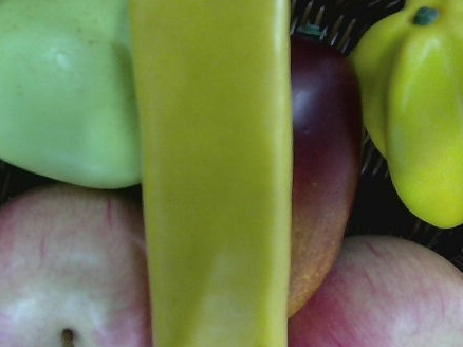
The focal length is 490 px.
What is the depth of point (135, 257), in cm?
15.4
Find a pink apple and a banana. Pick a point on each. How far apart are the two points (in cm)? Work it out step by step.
Pink apple: at (392, 313), depth ≈ 17.0 cm
Banana: at (209, 2), depth ≈ 11.4 cm
Offset across the image ≈ 11.7 cm
Depth offset = 17.0 − 11.4 = 5.6 cm
Distance = √(offset across the image² + depth offset²) = √(11.7² + 5.6²) = 13.0 cm
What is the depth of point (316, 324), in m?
0.182
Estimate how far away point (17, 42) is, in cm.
12.9
